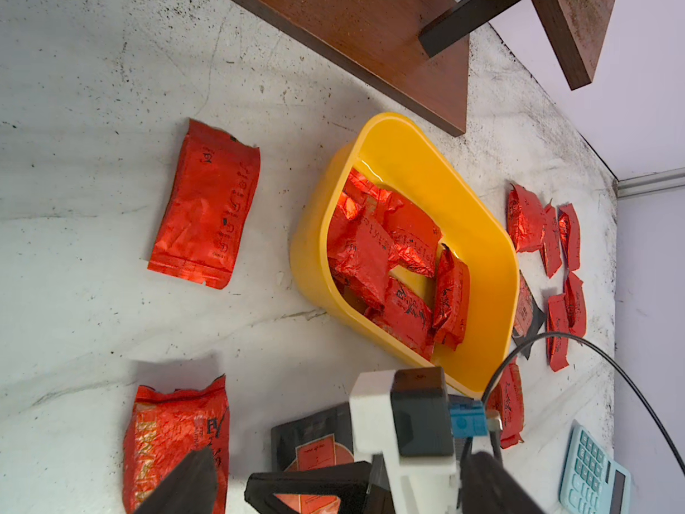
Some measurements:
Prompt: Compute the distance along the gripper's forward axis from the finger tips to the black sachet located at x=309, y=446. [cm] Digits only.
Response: 14.2

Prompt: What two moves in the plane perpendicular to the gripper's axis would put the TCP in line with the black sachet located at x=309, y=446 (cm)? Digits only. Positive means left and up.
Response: [+2.7, -17.1]

